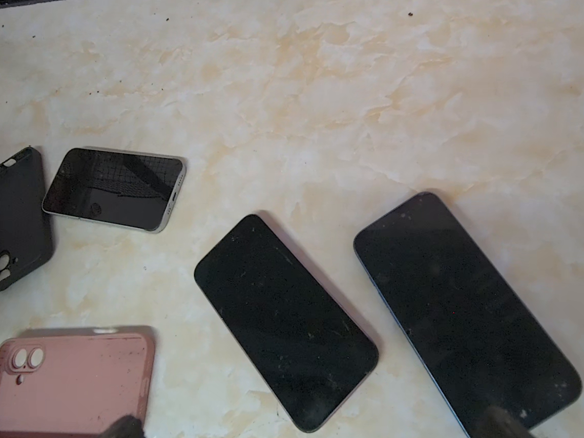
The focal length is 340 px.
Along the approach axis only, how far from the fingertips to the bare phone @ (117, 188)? 25.5cm
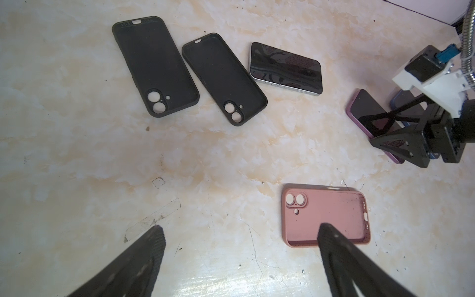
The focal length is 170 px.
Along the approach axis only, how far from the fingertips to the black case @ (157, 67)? 20.5cm
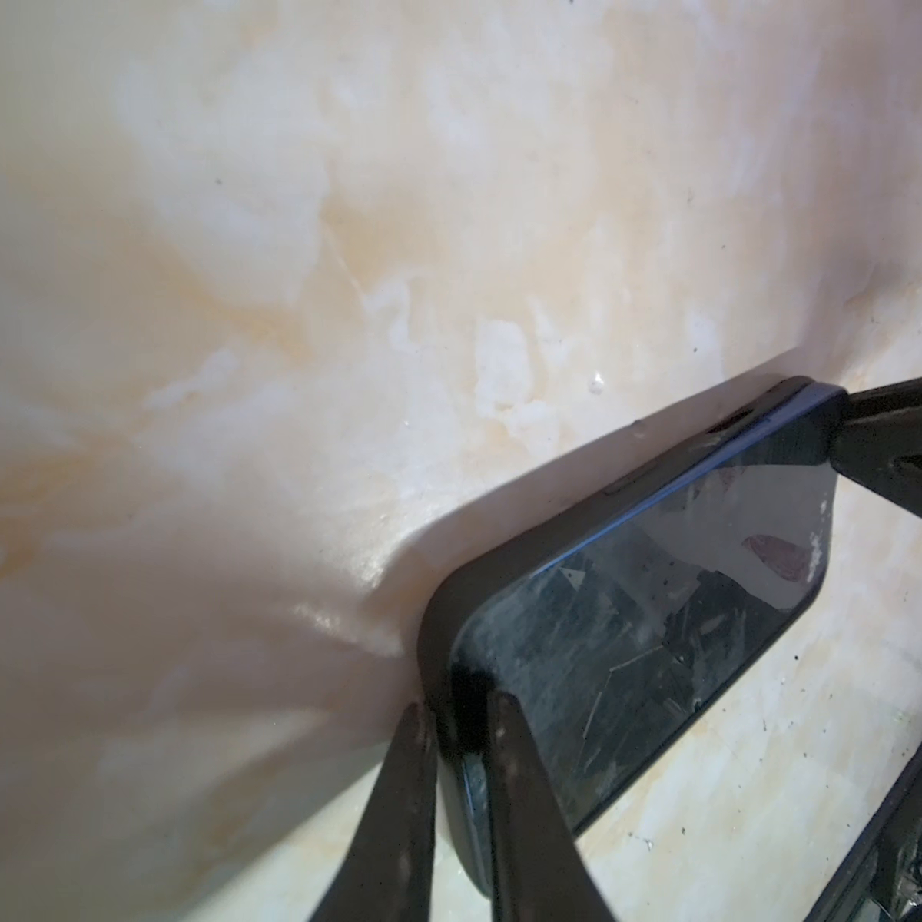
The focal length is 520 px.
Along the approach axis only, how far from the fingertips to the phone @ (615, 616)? 2.2cm
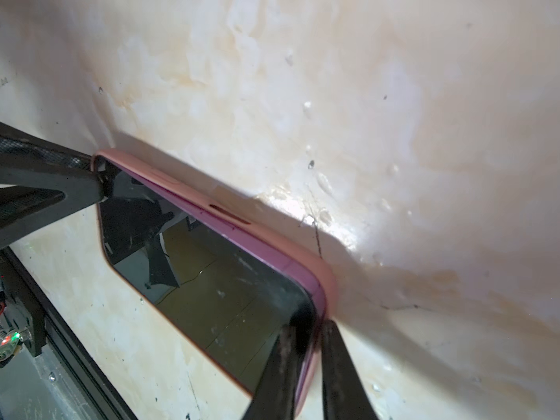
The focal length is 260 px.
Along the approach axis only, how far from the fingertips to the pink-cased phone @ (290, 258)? 1.5cm
